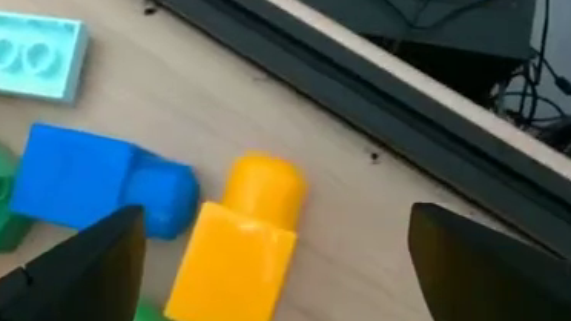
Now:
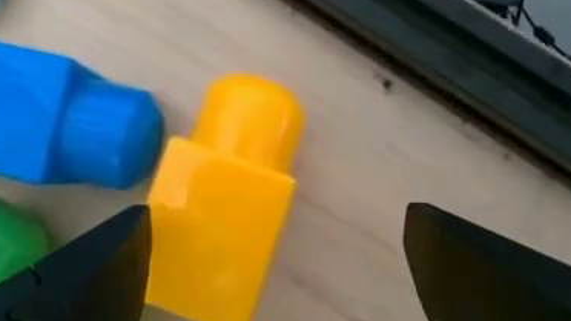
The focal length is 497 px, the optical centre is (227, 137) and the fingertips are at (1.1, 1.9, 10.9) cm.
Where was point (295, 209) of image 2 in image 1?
[300, 257]
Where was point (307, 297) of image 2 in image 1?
out of view
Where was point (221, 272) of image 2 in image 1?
[240, 302]
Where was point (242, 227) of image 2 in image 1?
[258, 270]
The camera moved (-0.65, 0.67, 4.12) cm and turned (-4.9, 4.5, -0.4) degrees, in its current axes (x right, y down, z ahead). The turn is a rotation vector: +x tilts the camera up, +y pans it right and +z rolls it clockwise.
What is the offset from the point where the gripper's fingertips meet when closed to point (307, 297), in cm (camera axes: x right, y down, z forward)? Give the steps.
Match in image 1: out of view, so can't triangulate
Estimated depth ≈ 13.4 cm
Right of the camera = (x − centre x) × depth / focal length = (307 − 227) × 13.4 / 497 = 2.2 cm
Down from the camera = (y − centre y) × depth / focal length = (297 − 137) × 13.4 / 497 = 4.3 cm
Offset = (right, down, depth) − fingertips = (2.2, 4.3, 13.4) − (1.1, 1.9, 10.9) = (1.1, 2.4, 2.5) cm
Is that point where the fingertips would close? no
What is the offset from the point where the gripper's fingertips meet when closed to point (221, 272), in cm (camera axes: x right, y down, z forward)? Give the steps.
Match in image 1: (240, 302)
Lens distortion: small
Corrected for the turn = (240, 302) rotated by (4.9, -4.5, 0.4) degrees = (200, 256)
Disparity in x = 200 − 221 = -21 px
Pixels from centre = 200 − 227 = -27 px
Depth = (focal length × move right − pixels from centre × move ahead) / disparity = (497 × (-0.65) − (-27) × 4.12) / (-21) = (-323.05 − (-111.24)) / (-21) = -211.81 / (-21) = 10.1 cm
Right of the camera = (x − centre x) × depth / focal length = (221 − 227) × 10.1 / 497 = -0.1 cm
Down from the camera = (y − centre y) × depth / focal length = (272 − 137) × 10.1 / 497 = 2.7 cm
Offset = (right, down, depth) − fingertips = (-0.1, 2.7, 10.1) − (1.1, 1.9, 10.9) = (-1.2, 0.8, -0.8) cm
Is that point where the fingertips would close? yes
